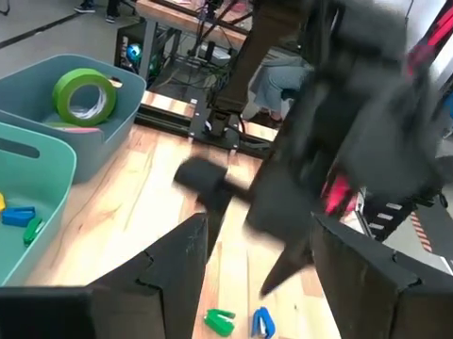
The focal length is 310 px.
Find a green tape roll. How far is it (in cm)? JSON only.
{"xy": [78, 78], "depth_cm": 57.2}
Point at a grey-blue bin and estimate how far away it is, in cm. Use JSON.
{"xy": [16, 98], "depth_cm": 51.6}
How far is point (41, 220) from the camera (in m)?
0.429
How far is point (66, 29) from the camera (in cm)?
312.2
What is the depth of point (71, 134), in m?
0.431
